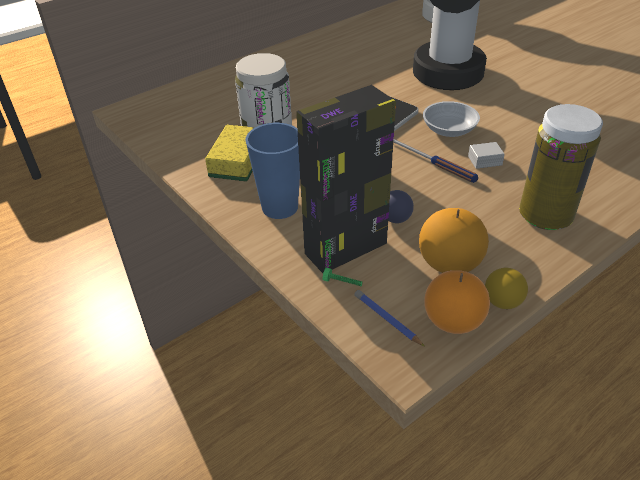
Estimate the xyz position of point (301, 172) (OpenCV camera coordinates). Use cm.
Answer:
(-1.9, -6.9, 63.4)

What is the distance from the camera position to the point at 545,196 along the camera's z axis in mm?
702

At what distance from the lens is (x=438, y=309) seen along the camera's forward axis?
59.6cm

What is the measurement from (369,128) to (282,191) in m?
0.168

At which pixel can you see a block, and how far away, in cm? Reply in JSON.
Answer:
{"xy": [486, 155], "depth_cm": 81.8}

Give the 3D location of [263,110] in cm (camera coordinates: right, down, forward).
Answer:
(-7.7, -17.7, 84.9)

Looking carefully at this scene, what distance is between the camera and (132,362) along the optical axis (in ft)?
4.652

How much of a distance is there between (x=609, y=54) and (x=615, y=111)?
0.631ft

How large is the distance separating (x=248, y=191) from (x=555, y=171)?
14.67 inches

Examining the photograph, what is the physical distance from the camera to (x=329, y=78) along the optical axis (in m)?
1.024

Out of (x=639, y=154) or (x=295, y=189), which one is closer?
(x=295, y=189)

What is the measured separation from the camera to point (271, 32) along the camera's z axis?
1.181 meters

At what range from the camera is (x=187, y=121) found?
3.073 feet

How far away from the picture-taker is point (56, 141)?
2107 mm

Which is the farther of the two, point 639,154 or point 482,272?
point 639,154

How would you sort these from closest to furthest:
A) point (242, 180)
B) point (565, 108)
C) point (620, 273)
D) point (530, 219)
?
point (565, 108)
point (530, 219)
point (242, 180)
point (620, 273)

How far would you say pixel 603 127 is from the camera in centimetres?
89.6

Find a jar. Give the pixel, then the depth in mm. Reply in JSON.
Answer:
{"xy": [263, 90], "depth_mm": 828}

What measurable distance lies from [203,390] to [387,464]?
16.76 inches
